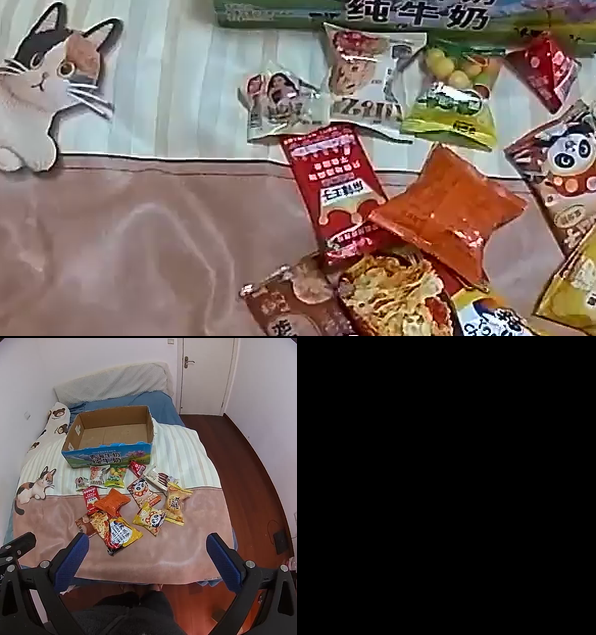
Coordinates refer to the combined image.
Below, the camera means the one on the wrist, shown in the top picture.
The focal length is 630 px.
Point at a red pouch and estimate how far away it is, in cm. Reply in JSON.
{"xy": [332, 191], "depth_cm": 43.4}
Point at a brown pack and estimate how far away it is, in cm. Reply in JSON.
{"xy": [301, 332], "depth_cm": 40.1}
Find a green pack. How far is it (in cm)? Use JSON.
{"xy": [453, 94], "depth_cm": 45.5}
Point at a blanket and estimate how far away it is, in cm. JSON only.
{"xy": [72, 332], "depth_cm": 39.2}
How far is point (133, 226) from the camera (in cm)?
41.8
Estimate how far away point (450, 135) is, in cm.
45.7
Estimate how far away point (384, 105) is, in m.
0.45
